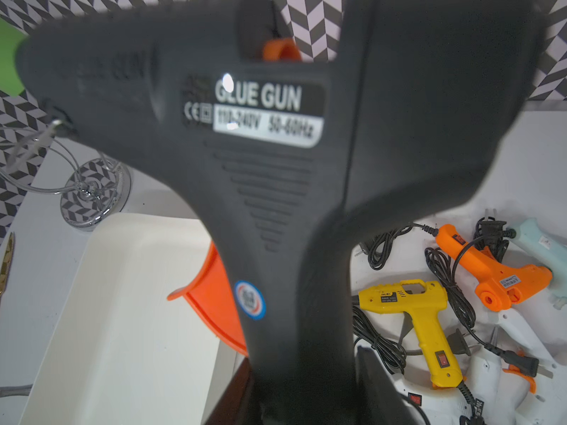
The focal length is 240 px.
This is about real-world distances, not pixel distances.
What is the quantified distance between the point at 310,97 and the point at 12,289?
2.238ft

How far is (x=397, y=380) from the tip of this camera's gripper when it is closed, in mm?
281

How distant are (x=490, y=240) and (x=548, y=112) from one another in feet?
0.706

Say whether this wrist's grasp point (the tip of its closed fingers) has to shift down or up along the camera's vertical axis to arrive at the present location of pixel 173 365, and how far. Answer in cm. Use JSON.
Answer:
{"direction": "down", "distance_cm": 15.9}

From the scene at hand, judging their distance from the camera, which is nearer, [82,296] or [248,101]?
[248,101]

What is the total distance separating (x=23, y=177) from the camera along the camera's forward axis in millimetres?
535

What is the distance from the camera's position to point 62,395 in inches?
12.75

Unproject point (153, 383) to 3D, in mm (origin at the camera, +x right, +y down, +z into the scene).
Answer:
(-191, 235, 346)

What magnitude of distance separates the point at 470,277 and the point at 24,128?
0.944 meters

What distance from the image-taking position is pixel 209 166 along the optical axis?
0.050m

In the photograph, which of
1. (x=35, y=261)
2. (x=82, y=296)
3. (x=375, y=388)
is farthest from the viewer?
(x=35, y=261)

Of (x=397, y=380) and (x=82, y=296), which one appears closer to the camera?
(x=397, y=380)

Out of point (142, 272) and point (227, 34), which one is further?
point (142, 272)

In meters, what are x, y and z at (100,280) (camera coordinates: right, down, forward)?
(-0.304, 0.105, 0.390)

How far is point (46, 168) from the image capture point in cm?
52.7

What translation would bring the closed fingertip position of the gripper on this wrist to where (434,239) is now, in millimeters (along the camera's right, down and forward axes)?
(205, -17, 238)

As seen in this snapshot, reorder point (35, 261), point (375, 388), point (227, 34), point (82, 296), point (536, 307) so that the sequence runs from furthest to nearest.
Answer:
point (35, 261), point (82, 296), point (536, 307), point (375, 388), point (227, 34)

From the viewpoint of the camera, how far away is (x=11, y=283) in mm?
453

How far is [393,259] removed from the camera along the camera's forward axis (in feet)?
1.099

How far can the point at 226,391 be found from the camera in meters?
0.067

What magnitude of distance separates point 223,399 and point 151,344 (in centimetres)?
38.2

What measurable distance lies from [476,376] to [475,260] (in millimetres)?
127

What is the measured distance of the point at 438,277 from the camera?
316 millimetres

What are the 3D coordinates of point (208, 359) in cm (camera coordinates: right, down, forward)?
(-10.8, 19.7, 33.8)

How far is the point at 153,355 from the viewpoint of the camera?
35.8 cm

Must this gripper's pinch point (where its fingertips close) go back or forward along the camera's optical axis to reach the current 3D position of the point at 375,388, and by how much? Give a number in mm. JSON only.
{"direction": "back", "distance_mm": 26}
